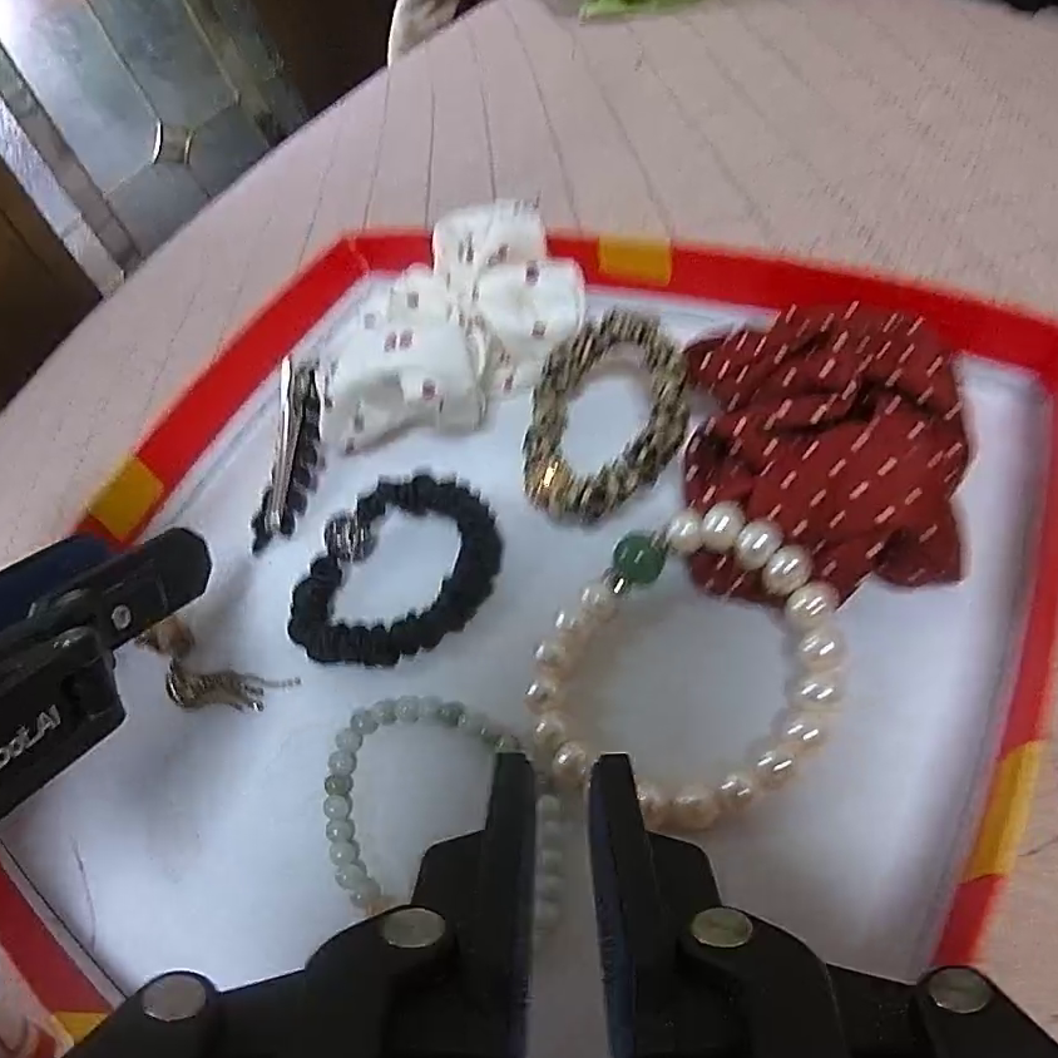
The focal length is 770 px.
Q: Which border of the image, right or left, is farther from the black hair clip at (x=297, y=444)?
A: right
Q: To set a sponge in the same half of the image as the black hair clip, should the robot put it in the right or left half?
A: left
